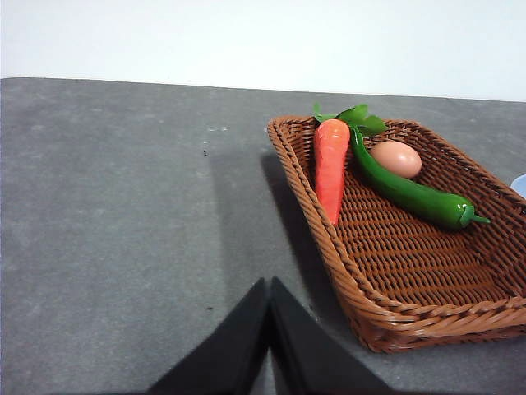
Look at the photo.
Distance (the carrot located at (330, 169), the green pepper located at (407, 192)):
8.0 cm
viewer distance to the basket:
19.6 cm
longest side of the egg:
5.6 cm
